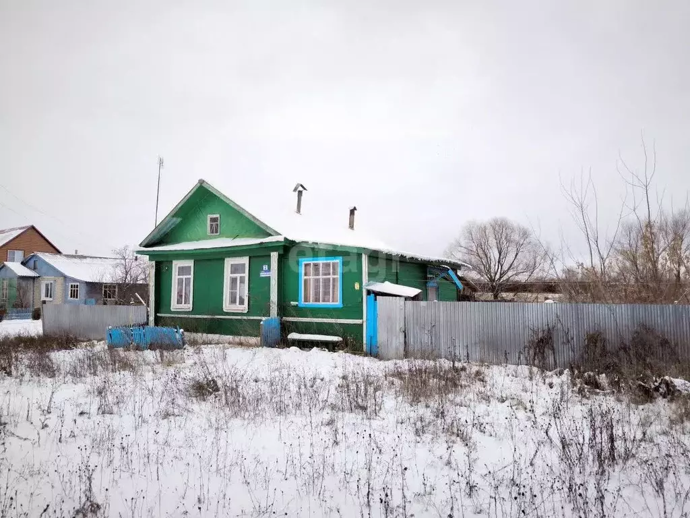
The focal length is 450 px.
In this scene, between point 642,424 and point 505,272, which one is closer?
point 642,424

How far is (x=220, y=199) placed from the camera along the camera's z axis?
1510 centimetres

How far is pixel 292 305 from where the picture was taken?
13.4m

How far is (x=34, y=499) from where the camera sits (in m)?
3.81

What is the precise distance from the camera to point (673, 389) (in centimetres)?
643

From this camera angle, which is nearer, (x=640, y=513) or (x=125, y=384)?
(x=640, y=513)

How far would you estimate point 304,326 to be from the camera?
13.1m

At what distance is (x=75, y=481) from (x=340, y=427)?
2888mm

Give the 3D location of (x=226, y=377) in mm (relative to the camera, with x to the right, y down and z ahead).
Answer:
(-2069, 2069, 7812)

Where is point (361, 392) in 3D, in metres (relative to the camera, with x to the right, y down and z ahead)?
(0.26, 2.11, 7.03)

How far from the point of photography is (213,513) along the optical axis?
3639 mm

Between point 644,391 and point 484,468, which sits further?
point 644,391

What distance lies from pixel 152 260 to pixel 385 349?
9.55 metres

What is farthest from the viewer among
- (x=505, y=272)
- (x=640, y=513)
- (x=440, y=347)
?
(x=505, y=272)

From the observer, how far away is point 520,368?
30.0ft

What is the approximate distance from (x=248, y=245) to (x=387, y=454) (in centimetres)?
970

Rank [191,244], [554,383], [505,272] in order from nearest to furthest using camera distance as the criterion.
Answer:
[554,383], [191,244], [505,272]

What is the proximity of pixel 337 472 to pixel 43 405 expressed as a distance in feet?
16.6

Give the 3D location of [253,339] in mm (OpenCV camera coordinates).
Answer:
(-2727, 2387, 13234)

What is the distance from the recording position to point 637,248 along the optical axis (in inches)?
378

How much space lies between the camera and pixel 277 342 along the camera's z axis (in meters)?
12.9

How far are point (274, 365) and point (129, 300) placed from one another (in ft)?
89.9

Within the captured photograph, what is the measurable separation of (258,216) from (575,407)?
9941 millimetres
